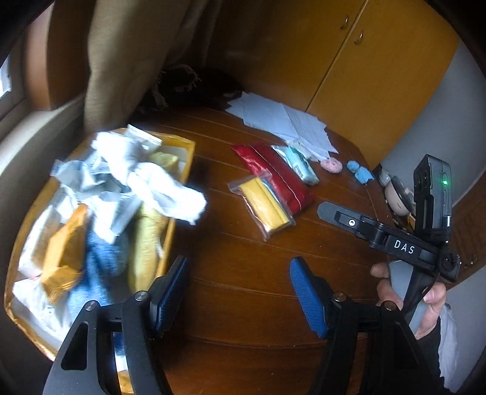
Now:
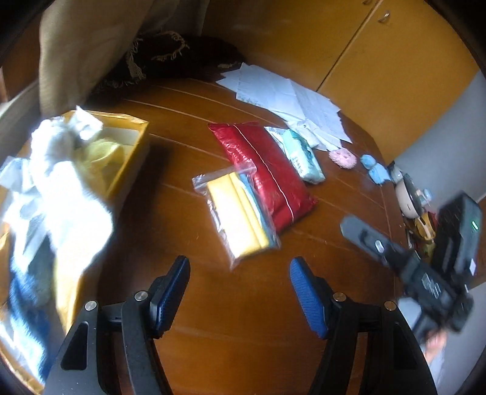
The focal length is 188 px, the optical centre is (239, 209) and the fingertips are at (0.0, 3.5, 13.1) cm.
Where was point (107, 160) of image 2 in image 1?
[170, 167]
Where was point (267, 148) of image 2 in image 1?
[276, 161]
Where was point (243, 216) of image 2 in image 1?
[269, 204]
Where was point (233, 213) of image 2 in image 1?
[262, 203]
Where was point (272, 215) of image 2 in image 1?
[287, 204]
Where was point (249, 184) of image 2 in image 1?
[269, 185]
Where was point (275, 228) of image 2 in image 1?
[291, 212]
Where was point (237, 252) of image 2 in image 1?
[268, 228]
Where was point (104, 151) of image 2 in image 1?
[166, 160]
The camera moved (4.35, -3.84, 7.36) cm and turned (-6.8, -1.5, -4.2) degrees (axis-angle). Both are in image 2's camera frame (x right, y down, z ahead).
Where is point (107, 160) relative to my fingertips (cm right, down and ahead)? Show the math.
In image 1: (170, 167)
Lens distortion: too large to triangulate
Estimated depth ≈ 13.0 cm
Right of the camera ≈ -11.7 cm
Down from the camera ≈ -4.3 cm
From the fingertips = (right, down, depth) - fingertips = (-11.7, -4.3, 13.0) - (0.0, 3.5, 13.1) = (-11.7, -7.8, -0.1) cm
If I closed now, would that point be between the fingertips? no
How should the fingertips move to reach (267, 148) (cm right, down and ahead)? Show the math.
In image 1: (276, 161)
Lens distortion: too large to triangulate
Estimated depth ≈ 22.8 cm
Right of the camera ≈ 3.5 cm
Down from the camera ≈ -7.8 cm
From the fingertips = (right, down, depth) - fingertips = (3.5, -7.8, 22.8) - (0.0, 3.5, 13.1) = (3.5, -11.3, 9.7) cm
If I closed now, would that point be between the fingertips? no
